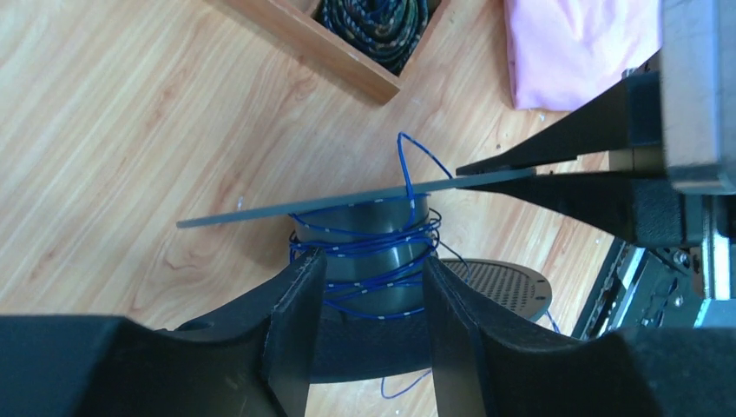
Input: Which is it in the photo: is the pink cloth near column 578, row 39 up or down from the grey spool near column 377, row 217?
Output: Up.
Input: Moving the grey spool near column 377, row 217 horizontally to reach the pink cloth near column 578, row 39: right or left?
Output: Right.
Input: Would moving the gripper ahead by 60 cm leave its fingertips short of the pink cloth near column 578, row 39? Answer yes or no.
Output: No.
Input: Versus the grey spool near column 377, row 217, is the pink cloth near column 578, row 39 closer or farther in camera depth?
Output: Farther.
